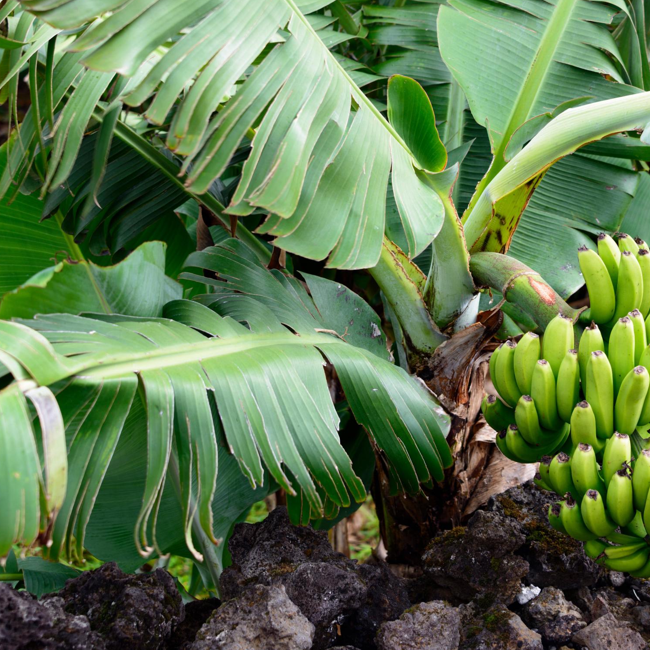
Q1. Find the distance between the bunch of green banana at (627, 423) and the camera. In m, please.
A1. About 1.61 m.

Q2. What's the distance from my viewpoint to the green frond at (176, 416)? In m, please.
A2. 1.45 m or so.

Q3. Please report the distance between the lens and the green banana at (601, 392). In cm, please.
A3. The green banana at (601, 392) sits about 160 cm away.

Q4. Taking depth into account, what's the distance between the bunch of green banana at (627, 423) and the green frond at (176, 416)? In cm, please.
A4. It comes to 73 cm.

